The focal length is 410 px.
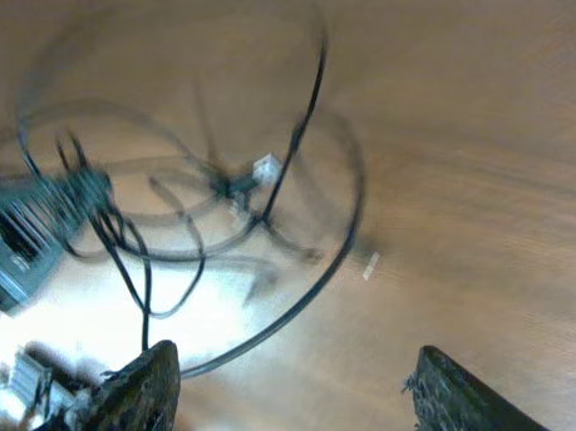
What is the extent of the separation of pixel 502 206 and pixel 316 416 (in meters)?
0.229

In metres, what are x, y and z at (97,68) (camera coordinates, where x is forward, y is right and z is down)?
(0.519, -0.241, -0.187)

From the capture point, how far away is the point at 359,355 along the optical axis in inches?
12.91

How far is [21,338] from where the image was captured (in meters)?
0.610

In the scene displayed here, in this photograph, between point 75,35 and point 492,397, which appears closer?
point 492,397

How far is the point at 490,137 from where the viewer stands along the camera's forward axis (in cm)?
27.7

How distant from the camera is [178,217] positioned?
438mm

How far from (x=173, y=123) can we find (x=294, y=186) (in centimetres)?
16.9

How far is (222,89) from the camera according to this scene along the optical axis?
1.336 ft

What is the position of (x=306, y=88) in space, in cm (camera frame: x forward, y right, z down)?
(35.6, 1.7, -11.1)

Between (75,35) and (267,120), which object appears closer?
(267,120)

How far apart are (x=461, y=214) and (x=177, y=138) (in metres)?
0.298

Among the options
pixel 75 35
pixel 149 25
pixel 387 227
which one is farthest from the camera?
pixel 75 35

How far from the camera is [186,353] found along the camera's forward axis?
431 mm

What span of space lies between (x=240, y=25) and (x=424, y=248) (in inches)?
10.80

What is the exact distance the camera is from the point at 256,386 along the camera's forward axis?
382 mm

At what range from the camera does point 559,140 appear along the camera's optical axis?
25.5 cm
